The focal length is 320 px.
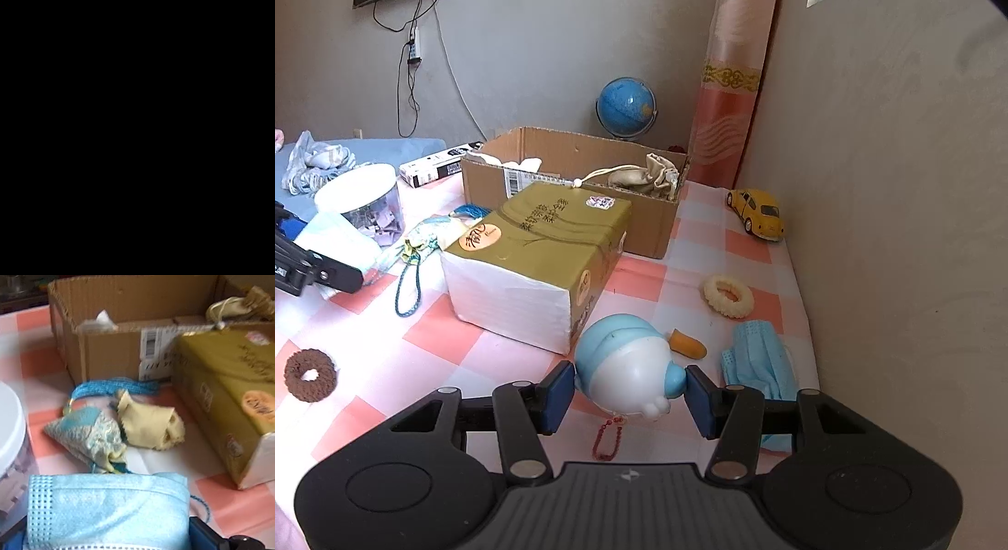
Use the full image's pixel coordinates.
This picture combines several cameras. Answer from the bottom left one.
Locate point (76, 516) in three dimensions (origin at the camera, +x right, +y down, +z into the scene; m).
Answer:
(-0.023, 0.039, 0.114)

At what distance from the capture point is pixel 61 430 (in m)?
0.239

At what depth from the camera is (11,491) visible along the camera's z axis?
17.5cm

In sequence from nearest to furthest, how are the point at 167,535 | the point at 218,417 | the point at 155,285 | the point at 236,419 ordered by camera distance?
the point at 167,535
the point at 236,419
the point at 218,417
the point at 155,285

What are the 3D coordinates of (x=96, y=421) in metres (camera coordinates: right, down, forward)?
(-0.031, 0.007, 0.237)

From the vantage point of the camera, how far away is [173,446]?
0.252 metres

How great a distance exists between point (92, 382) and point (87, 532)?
0.186 metres

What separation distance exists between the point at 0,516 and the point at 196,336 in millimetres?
212

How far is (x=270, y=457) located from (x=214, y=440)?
2.02 inches

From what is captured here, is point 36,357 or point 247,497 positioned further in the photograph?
point 36,357

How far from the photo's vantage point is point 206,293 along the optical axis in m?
0.409

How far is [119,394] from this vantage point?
0.919 feet

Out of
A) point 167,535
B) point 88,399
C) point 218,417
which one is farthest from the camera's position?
point 88,399

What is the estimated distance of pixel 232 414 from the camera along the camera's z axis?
0.214m

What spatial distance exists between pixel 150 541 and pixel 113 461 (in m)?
0.114

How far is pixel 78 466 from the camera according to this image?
0.763 feet

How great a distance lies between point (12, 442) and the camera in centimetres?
16.2

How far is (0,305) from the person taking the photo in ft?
3.069

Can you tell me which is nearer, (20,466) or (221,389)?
(20,466)

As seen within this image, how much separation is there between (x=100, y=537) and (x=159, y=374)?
0.215 m

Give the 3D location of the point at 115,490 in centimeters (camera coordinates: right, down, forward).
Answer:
(-0.9, 3.1, 12.4)

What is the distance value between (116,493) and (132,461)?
11.5 centimetres

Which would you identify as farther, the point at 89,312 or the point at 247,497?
the point at 89,312
